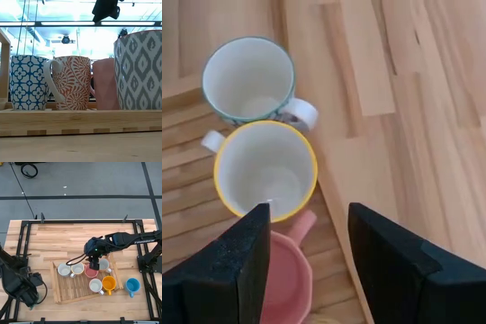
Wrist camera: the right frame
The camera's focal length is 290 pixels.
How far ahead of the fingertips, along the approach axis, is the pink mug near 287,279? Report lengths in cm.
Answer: about 14.7 cm
